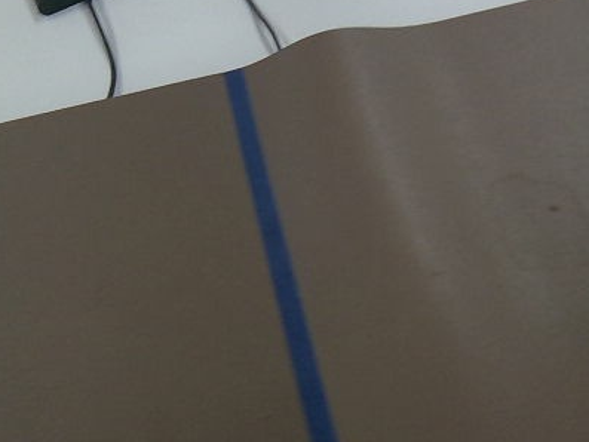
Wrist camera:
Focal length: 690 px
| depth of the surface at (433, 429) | 25.4cm |
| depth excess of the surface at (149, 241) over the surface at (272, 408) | 4.0cm |
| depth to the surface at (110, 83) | 49.0cm |
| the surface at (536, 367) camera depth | 26.0cm |
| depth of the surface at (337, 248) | 29.2cm |
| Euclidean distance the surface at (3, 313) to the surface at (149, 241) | 6.8cm |
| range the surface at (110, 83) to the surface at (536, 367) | 35.4cm |
